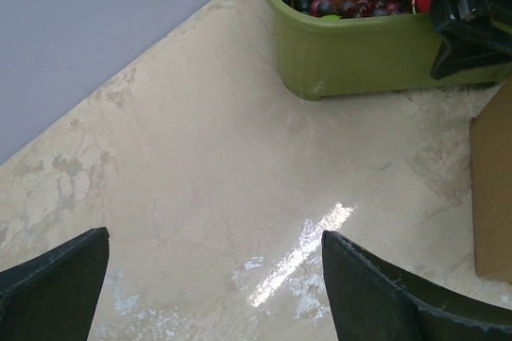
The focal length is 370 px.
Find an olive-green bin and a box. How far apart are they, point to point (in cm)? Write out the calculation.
Olive-green bin: pixel (327, 58), depth ≈ 40.9 cm
Box: pixel (502, 127), depth ≈ 38.8 cm
Offset in the image plane ≈ 19.8 cm
Depth offset = 40.9 - 38.8 = 2.1 cm
Straight-line distance = √(offset in the image plane² + depth offset²) = √(19.8² + 2.1²) = 19.9 cm
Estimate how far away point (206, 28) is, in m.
0.588
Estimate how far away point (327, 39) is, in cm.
37.8
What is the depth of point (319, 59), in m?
0.415
